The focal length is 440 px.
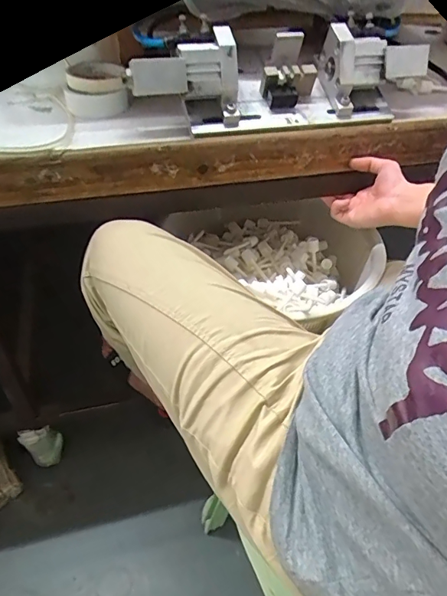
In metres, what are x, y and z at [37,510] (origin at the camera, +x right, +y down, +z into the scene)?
(-0.399, 0.456, 0.938)

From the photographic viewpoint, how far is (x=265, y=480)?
0.338 m

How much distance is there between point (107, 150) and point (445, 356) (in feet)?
1.593

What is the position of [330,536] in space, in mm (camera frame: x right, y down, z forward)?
(74, 165, 302)

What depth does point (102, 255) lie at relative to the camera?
0.497 meters

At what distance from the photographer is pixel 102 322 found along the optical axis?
22.17 inches

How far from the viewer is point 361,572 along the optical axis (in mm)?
277

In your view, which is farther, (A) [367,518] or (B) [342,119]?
(B) [342,119]

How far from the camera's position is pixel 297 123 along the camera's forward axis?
574 millimetres

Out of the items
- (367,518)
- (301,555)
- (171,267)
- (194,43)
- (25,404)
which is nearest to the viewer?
(367,518)

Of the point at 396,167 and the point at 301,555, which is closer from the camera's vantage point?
the point at 301,555

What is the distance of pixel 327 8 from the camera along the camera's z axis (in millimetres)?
597

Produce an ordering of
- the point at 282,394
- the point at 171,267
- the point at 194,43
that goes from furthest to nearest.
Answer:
the point at 194,43
the point at 171,267
the point at 282,394

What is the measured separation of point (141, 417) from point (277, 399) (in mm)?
756

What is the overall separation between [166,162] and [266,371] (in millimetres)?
311

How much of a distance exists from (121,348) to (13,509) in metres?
0.583

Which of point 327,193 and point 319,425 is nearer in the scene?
point 319,425

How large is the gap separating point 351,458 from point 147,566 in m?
0.770

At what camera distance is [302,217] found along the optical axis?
2.700ft

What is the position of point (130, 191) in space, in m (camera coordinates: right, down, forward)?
(-0.122, -0.139, 0.573)

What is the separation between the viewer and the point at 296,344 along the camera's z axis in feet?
1.344

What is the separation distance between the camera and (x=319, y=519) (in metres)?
0.307

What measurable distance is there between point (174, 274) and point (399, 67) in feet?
1.331
